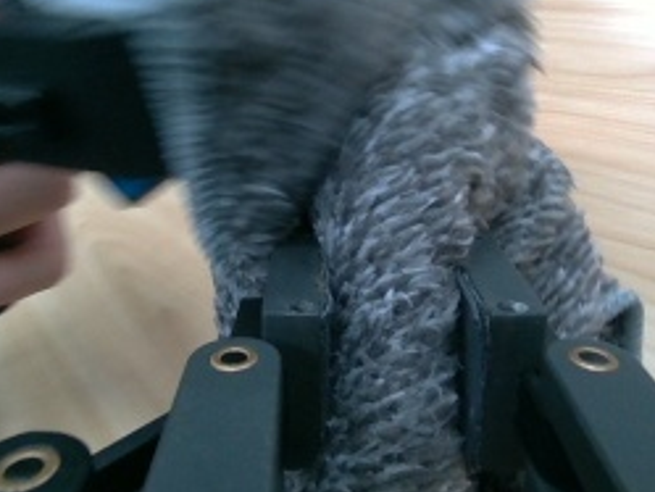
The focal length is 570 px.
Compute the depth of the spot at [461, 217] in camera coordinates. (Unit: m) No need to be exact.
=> 0.08m
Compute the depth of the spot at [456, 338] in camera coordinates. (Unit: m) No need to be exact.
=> 0.08m
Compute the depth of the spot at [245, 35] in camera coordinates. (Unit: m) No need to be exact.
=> 0.09m
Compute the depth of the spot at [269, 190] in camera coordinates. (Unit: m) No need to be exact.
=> 0.09m
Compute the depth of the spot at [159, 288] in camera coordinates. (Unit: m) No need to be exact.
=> 0.28m
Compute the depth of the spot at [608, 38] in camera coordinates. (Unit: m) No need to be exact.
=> 0.28m
